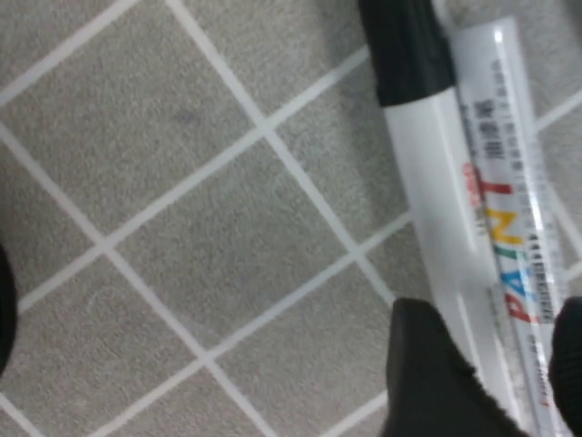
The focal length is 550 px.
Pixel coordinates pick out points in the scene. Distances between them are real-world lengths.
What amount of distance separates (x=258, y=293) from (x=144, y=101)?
5.4cm

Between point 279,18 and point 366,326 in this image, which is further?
point 366,326

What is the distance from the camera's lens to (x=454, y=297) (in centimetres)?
13.2

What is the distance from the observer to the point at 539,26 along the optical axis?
5.03 inches

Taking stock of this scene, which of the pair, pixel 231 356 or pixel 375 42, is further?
pixel 231 356

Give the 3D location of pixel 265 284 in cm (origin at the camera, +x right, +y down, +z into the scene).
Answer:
(-0.5, 1.5, 13.9)

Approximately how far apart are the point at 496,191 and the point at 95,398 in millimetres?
112

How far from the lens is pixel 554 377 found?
4.69 inches

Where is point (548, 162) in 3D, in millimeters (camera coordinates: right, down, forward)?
(65, -16, 137)

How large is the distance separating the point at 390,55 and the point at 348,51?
0.01m

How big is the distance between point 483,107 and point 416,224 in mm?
30

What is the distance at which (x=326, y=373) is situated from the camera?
0.15 meters

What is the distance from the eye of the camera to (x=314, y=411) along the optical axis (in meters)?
0.15

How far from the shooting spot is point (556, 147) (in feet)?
0.45

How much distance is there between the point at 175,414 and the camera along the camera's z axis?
147 millimetres

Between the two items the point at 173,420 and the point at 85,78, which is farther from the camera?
the point at 173,420

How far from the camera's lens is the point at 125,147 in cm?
12.9

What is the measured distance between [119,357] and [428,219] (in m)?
0.08

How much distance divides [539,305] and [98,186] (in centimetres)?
10.8

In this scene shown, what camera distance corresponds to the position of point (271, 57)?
126 millimetres

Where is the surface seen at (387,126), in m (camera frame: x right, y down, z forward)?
(0.023, -0.023, 0.125)
